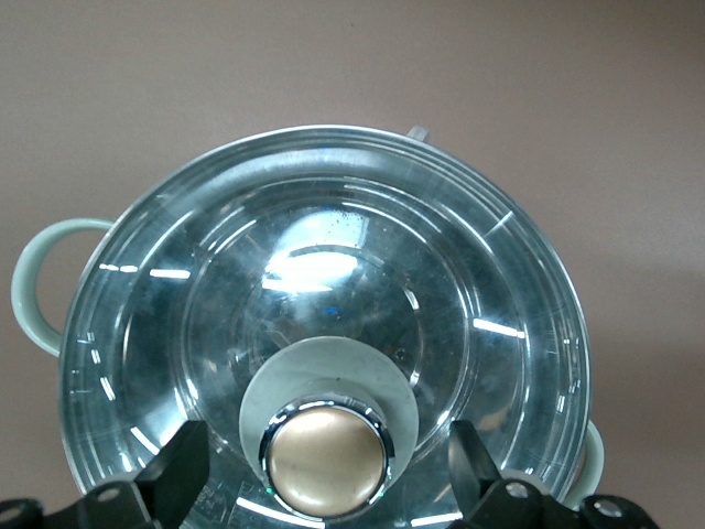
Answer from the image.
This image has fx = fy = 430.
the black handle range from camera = not in the image
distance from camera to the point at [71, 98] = 30.8 cm
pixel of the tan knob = [326, 457]
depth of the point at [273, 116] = 31.8 cm
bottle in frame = no
